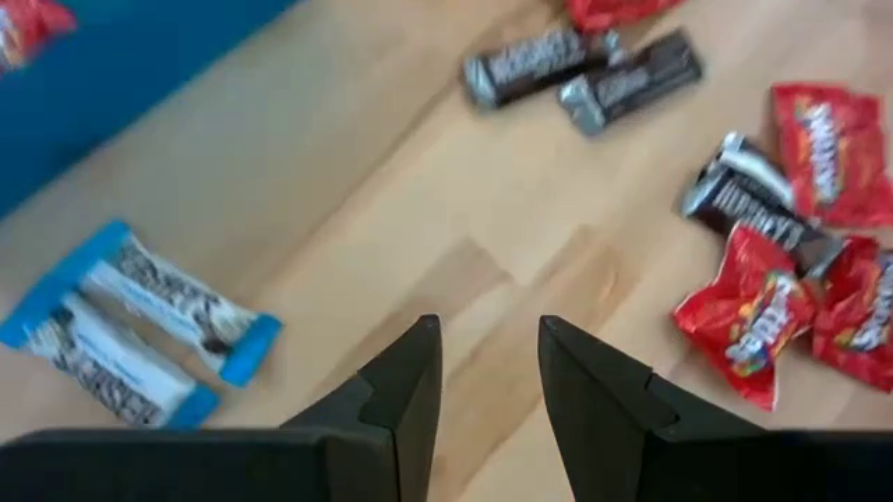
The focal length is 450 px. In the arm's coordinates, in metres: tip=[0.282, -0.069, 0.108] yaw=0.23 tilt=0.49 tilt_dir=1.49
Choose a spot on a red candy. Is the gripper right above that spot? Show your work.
Red candy: at (851, 332)
Where the gripper would land: (433, 322)
Error right in the image ≈ 0.223 m
Error up in the image ≈ -0.006 m
Image right, in the arm's axes = (cos(yaw), sin(yaw)) = (cos(0.23), sin(0.23)) = (0.974, 0.228)
Image up, in the arm's axes = (-sin(yaw), cos(yaw)) = (-0.228, 0.974)
Move = error right * image right + error up * image up = 0.223 * (0.974, 0.228) + (-0.006) * (-0.228, 0.974) = (0.219, 0.045) m
Goal = tip + move = (0.282, -0.069) + (0.219, 0.045) = (0.501, -0.024) m
Distance to move = sqrt(0.219^2 + 0.045^2) = 0.224 m
Lined up (within 0.02 m)? 0.224 >= 0.02, so no
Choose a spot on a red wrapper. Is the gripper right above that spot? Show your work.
Red wrapper: at (829, 119)
Where the gripper would land: (433, 322)
Error right in the image ≈ 0.227 m
Error up in the image ≈ 0.114 m
Image right, in the arm's axes = (cos(yaw), sin(yaw)) = (cos(0.23), sin(0.23)) = (0.974, 0.228)
Image up, in the arm's axes = (-sin(yaw), cos(yaw)) = (-0.228, 0.974)
Move = error right * image right + error up * image up = 0.227 * (0.974, 0.228) + 0.114 * (-0.228, 0.974) = (0.195, 0.163) m
Goal = tip + move = (0.282, -0.069) + (0.195, 0.163) = (0.477, 0.094) m
Distance to move = sqrt(0.195^2 + 0.163^2) = 0.254 m
Lined up (within 0.02 m)? 0.254 >= 0.02, so no
